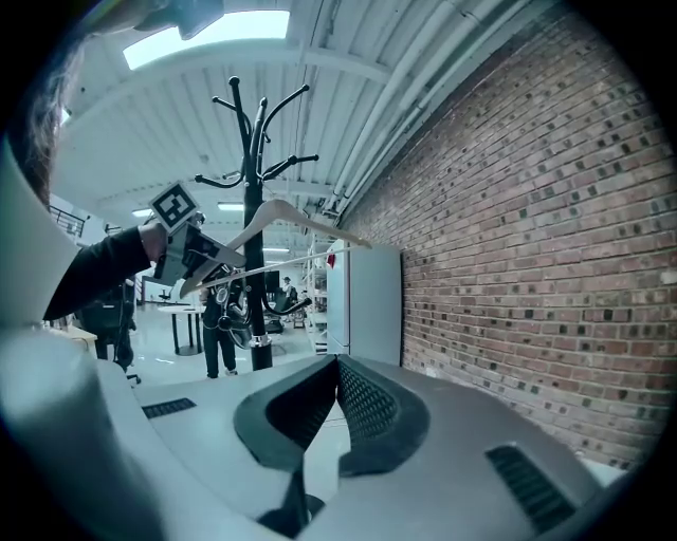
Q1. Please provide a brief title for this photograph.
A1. Hanger Beside a Coat Stand

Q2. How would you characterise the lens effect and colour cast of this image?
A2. The image has strong wide-angle distortion with dark rounded corners and a cool, bluish-green tint.

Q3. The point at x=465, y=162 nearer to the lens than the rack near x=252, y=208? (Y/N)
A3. N

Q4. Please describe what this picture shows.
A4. A gripper's dark jaws appear in the foreground of a large indoor space, facing a black coat stand and a light-coloured hanger, with an arm reaching in from the left and a brick wall on the right.

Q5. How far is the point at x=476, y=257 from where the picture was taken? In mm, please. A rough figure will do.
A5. Roughly 762 mm

